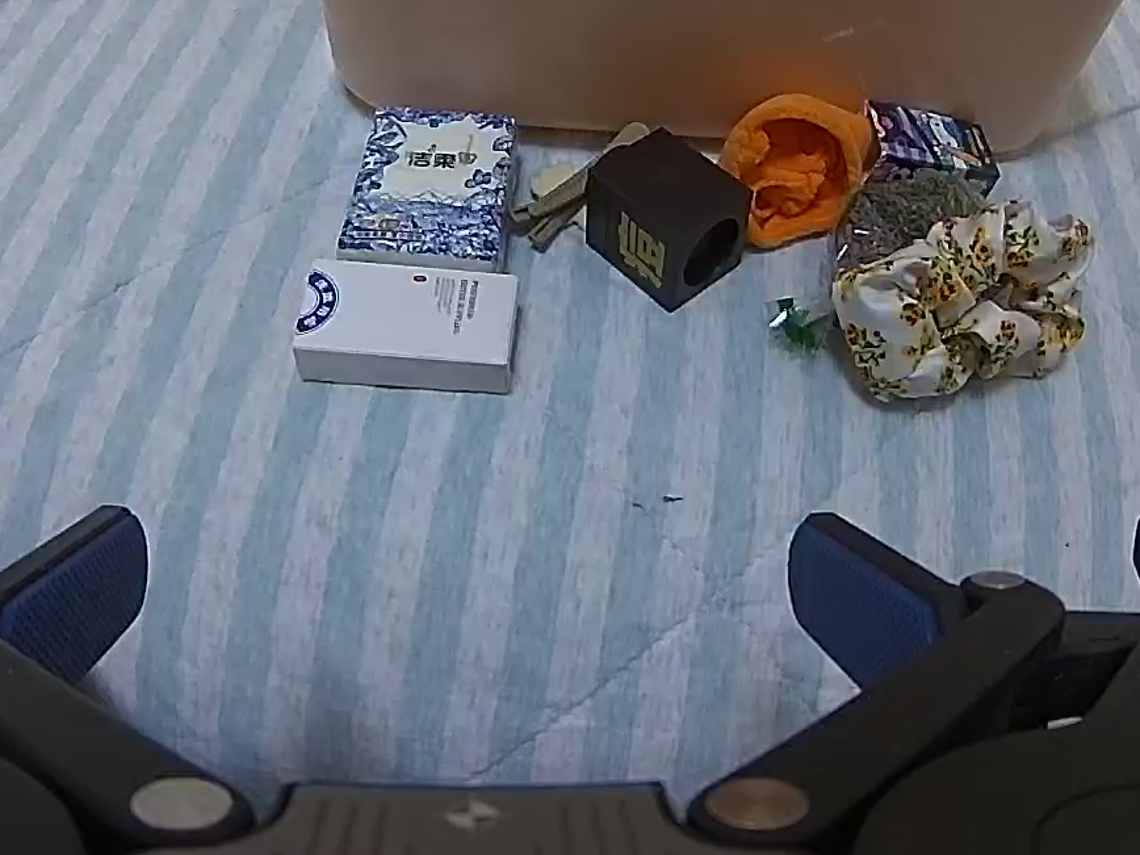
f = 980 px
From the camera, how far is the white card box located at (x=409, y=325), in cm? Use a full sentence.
The white card box located at (x=409, y=325) has a depth from the camera of 26.8 cm.
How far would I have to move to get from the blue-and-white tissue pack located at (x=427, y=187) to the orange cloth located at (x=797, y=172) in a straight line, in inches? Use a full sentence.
The distance from the blue-and-white tissue pack located at (x=427, y=187) to the orange cloth located at (x=797, y=172) is 4.7 in.
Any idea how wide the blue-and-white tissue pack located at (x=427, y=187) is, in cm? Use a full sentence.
A gripper closing on the blue-and-white tissue pack located at (x=427, y=187) needs an opening of about 4.6 cm.
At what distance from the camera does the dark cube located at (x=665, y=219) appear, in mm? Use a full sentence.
In camera coordinates, the dark cube located at (x=665, y=219) has a depth of 275 mm.
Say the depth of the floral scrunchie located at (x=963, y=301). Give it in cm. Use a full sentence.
The floral scrunchie located at (x=963, y=301) has a depth from the camera of 24.9 cm.
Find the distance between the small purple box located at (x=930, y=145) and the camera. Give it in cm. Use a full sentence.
From where the picture was taken, the small purple box located at (x=930, y=145) is about 29.8 cm away.
